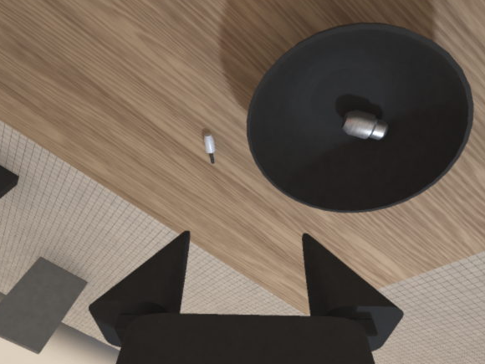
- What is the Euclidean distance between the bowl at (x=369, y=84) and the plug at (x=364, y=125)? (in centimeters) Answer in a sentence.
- The distance separating the bowl at (x=369, y=84) and the plug at (x=364, y=125) is roughly 3.6 centimeters.
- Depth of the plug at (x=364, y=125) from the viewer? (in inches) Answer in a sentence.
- From the viewpoint of this photo, the plug at (x=364, y=125) is 10.6 inches away.
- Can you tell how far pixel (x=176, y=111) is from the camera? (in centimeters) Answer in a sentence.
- The distance from the camera to pixel (x=176, y=111) is 33.9 centimeters.
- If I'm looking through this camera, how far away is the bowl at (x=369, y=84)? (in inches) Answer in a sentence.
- The estimated depth of the bowl at (x=369, y=84) from the camera is 10.6 inches.
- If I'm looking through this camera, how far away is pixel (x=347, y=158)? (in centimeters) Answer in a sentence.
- In this image, the depth of pixel (x=347, y=158) is roughly 30.9 centimeters.
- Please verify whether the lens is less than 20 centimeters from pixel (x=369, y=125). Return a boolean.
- false
